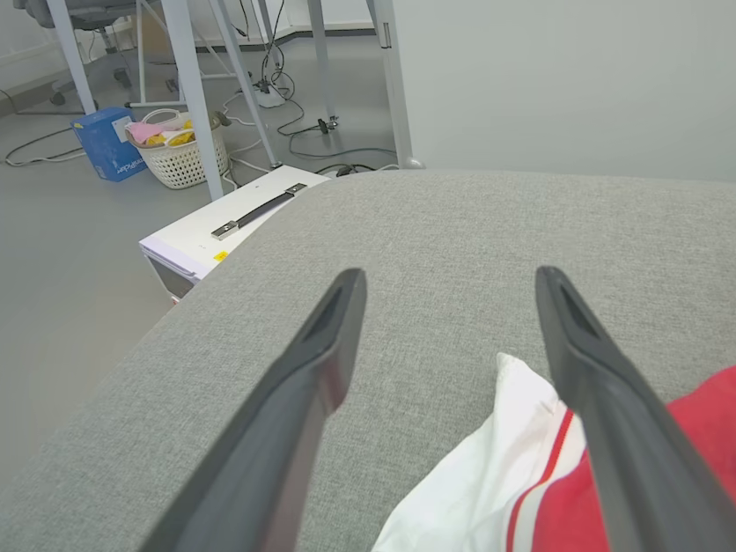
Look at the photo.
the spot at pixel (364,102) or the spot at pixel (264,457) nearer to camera spot at pixel (264,457)
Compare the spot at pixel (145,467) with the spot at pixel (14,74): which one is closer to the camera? spot at pixel (145,467)
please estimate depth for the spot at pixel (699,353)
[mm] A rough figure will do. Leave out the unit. 201
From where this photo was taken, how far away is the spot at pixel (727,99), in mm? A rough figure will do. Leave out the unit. 448
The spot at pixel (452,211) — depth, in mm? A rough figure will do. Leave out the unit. 357
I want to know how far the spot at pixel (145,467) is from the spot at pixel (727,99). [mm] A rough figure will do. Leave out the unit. 667
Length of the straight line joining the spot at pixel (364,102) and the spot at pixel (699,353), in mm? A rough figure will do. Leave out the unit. 1747
